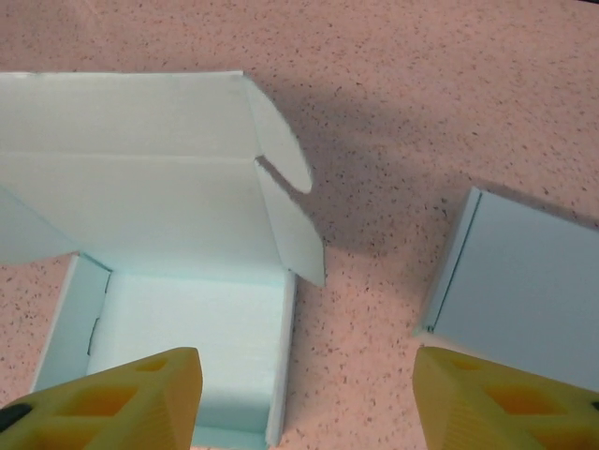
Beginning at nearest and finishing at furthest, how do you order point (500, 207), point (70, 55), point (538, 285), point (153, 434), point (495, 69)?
1. point (153, 434)
2. point (538, 285)
3. point (500, 207)
4. point (495, 69)
5. point (70, 55)

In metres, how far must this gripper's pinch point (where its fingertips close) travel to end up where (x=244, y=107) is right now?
0.083

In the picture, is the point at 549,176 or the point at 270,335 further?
the point at 549,176

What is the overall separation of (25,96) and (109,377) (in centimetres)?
11.1

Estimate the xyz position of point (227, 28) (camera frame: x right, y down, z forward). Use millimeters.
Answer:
(-75, -206, 375)

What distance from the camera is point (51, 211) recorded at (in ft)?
0.661

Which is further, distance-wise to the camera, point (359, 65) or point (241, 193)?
point (359, 65)

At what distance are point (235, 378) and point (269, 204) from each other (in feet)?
0.456

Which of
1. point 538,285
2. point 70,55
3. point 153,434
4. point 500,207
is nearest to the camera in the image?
point 153,434

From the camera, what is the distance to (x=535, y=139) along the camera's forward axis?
0.976 feet

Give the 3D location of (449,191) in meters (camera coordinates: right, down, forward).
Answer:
(0.117, -0.029, 0.286)

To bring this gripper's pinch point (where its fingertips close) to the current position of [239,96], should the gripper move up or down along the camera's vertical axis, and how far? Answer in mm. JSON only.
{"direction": "up", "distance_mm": 78}

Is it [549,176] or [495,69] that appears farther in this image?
[495,69]

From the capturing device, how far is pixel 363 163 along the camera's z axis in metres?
0.302

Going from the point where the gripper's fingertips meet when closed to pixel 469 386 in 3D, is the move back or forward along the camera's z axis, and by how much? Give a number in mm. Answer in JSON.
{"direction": "back", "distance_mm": 25}

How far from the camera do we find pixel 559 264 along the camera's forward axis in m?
0.218

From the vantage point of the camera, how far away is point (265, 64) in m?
0.352

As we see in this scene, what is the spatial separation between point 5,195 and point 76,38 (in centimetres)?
28.7

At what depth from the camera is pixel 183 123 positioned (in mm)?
132

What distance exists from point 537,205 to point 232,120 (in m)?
0.252

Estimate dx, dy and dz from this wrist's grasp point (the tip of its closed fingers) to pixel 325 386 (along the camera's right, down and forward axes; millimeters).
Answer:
(15, 70, 149)

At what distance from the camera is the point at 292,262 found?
215mm

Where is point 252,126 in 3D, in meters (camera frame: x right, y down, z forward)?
(-0.017, -0.036, 0.129)

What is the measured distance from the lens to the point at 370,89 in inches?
12.99

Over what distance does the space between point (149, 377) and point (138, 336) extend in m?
0.214

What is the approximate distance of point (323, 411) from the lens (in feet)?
0.776

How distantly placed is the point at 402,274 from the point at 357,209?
0.199 feet
